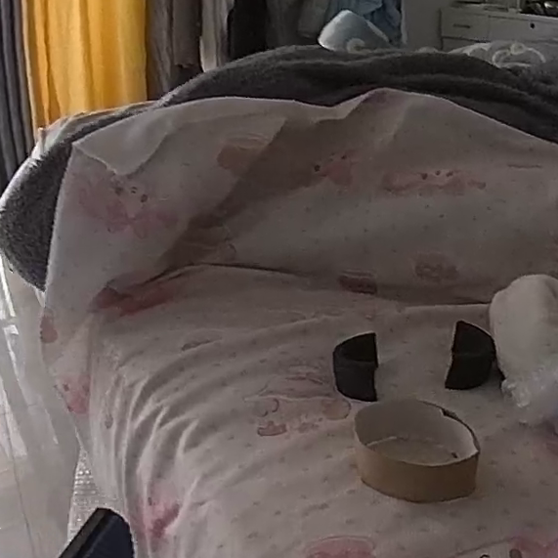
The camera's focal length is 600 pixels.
Ignoring the half of the frame that the cardboard tape roll is missing from, which half remains to look at, right or left? -> right
A hand reaching in from which edge of the photo is more likely to knock the cardboard tape roll, right or left? -> right
